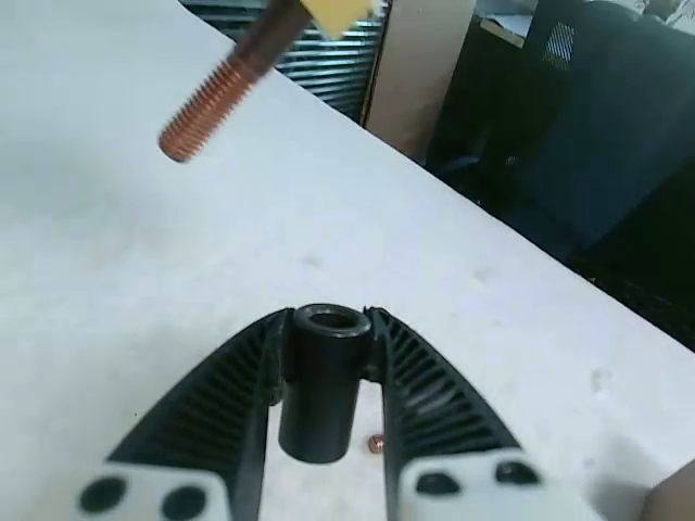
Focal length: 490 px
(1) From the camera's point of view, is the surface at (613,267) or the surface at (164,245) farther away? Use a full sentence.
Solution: As for the surface at (164,245) and the surface at (613,267), the farther away is the surface at (613,267).
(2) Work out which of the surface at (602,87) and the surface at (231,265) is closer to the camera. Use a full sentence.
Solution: Of the surface at (602,87) and the surface at (231,265), the shallower in depth is the surface at (231,265).
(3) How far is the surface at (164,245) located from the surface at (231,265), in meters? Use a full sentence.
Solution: As the crow flies, the surface at (164,245) to the surface at (231,265) is 0.045 meters.
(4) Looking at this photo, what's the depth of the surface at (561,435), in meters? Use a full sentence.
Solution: The z-distance from the camera to the surface at (561,435) is 0.301 meters.
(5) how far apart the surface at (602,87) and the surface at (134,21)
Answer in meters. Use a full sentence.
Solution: The 3D distance between the surface at (602,87) and the surface at (134,21) comes to 0.572 meters.
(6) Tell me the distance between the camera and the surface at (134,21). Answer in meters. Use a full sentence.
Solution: The distance from the camera to the surface at (134,21) comes out to 0.641 meters.
